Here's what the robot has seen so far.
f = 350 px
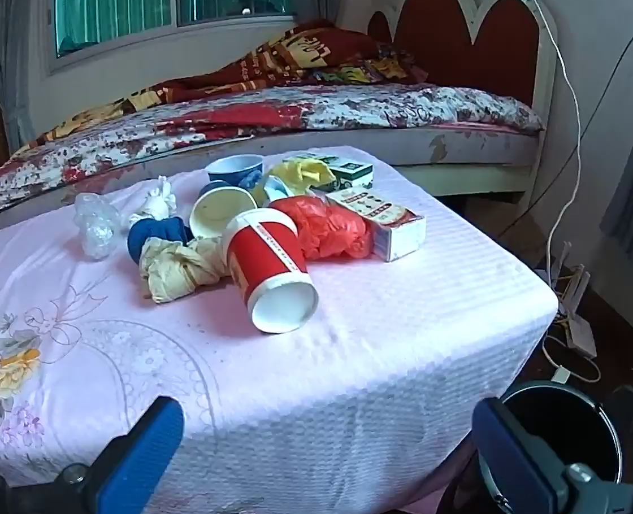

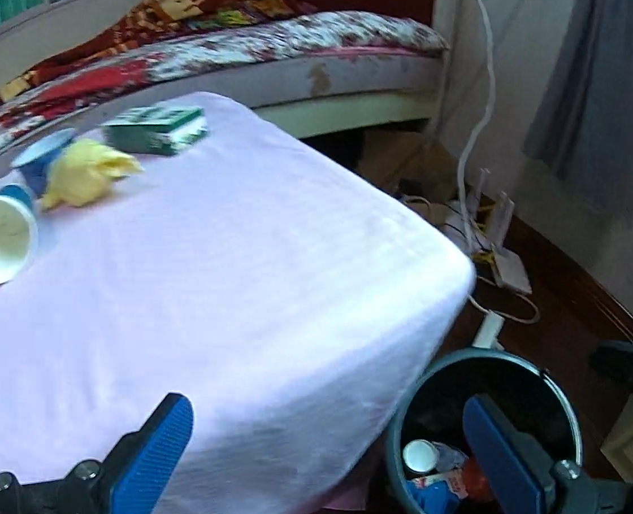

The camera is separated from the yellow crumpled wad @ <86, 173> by 22 centimetres.
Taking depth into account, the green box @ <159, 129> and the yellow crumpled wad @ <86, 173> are 10 centimetres apart.
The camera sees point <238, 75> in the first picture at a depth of 149 centimetres.
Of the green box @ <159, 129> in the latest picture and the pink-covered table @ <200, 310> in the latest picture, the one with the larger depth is the green box.
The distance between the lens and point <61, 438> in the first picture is 17 centimetres.
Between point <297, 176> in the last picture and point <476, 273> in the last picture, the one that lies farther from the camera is point <476, 273> in the last picture.
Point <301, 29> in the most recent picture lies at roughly 66 centimetres from the camera.
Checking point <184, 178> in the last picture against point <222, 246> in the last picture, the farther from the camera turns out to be point <184, 178> in the last picture.
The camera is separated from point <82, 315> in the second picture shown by 17 centimetres.
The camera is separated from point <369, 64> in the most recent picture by 74 centimetres.
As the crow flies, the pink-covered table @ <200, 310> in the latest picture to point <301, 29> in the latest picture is 73 centimetres.
